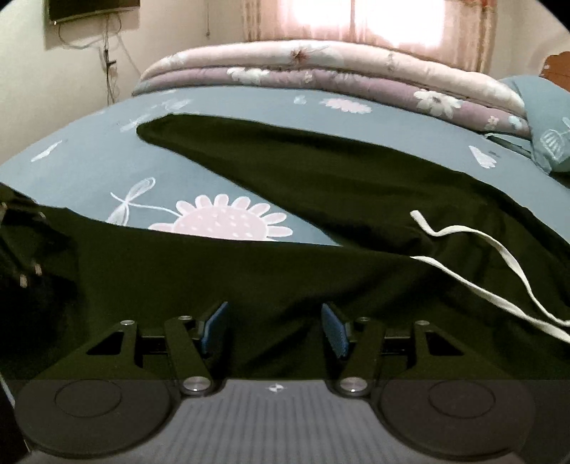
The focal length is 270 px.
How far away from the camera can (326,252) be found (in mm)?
208

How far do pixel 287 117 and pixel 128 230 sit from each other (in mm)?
446

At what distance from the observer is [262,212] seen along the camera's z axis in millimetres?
280

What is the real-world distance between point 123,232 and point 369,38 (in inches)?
93.76

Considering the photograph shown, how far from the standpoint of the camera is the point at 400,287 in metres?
0.182

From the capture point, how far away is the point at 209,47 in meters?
0.935

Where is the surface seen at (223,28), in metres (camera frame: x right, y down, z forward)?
(-0.547, -2.162, 1.935)

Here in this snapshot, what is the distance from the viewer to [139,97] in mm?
940

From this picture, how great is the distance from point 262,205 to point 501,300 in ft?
0.833

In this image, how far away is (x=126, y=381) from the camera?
0.174 feet

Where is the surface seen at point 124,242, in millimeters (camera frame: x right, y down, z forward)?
(-155, -3, 234)

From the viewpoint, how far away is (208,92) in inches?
32.83

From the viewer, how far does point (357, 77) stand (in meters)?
0.741

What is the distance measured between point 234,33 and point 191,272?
280.7 cm

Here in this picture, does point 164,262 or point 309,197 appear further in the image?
point 309,197

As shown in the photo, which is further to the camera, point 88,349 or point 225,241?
point 225,241
